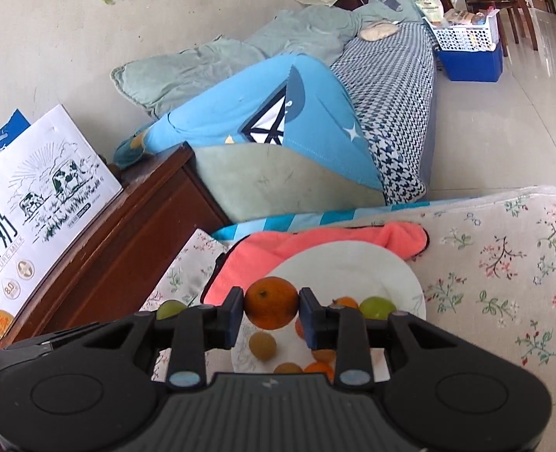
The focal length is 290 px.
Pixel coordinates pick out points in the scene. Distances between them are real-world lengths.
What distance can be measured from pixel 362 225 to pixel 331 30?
138.1cm

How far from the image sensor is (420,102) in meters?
0.761

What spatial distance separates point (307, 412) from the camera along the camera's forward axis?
0.153 feet

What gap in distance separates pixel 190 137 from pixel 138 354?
1.556 feet

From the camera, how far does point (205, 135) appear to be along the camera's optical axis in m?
0.452

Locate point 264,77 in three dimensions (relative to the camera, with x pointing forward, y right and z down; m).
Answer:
(0.341, -0.016, -0.193)

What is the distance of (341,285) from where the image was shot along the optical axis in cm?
30.3

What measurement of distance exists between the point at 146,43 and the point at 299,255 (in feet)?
3.099

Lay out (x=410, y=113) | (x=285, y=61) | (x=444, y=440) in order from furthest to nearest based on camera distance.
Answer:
(x=410, y=113), (x=285, y=61), (x=444, y=440)

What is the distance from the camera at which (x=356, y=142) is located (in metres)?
0.364

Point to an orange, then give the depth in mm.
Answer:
[271, 303], 130 mm

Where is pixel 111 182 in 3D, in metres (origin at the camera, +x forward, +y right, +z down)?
(0.441, -0.291, -0.076)

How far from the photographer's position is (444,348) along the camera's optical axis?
0.062m

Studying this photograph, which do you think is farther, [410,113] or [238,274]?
[410,113]

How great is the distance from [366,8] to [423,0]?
419 mm

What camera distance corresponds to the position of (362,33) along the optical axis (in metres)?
1.238

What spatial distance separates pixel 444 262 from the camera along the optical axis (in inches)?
10.62

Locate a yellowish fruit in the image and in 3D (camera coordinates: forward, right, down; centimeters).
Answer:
(262,346), at (27.0, -1.5, 12.0)

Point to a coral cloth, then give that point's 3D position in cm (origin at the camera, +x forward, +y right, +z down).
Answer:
(312, 242), at (36.1, 4.3, 2.1)

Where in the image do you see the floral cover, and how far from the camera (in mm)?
[498, 260], 232 mm

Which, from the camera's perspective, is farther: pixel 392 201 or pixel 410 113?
pixel 410 113
